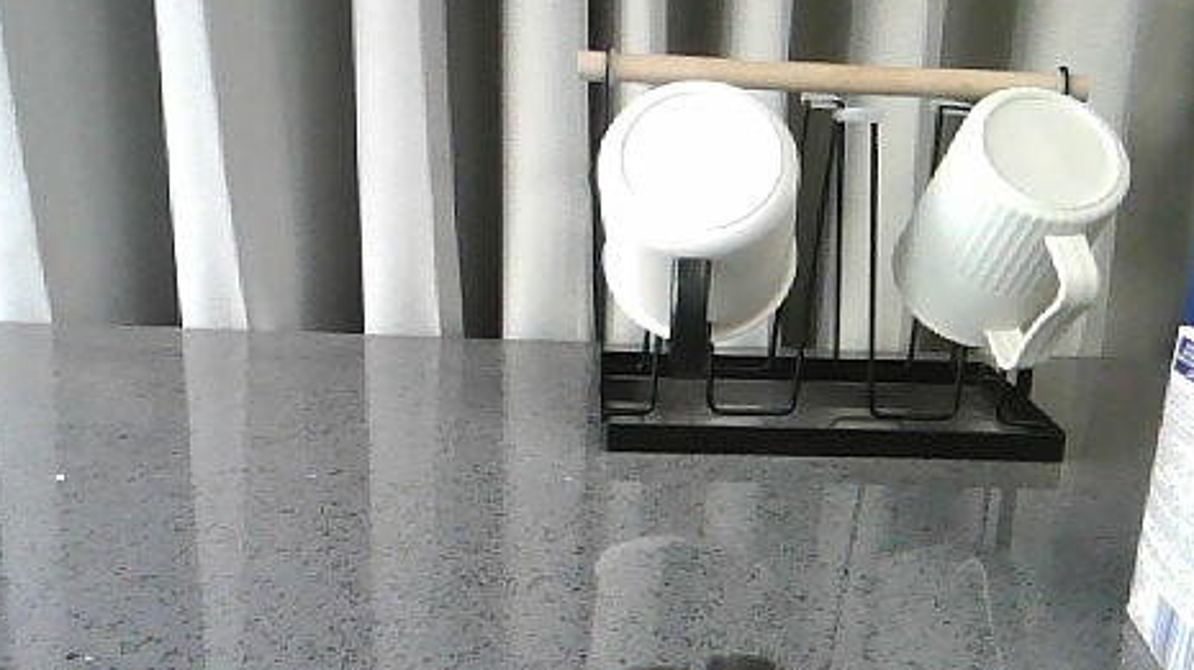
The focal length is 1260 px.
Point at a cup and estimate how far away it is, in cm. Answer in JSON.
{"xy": [992, 263], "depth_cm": 55.4}
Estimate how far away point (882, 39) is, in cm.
73.0
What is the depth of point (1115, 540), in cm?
51.9
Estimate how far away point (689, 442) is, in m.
0.592
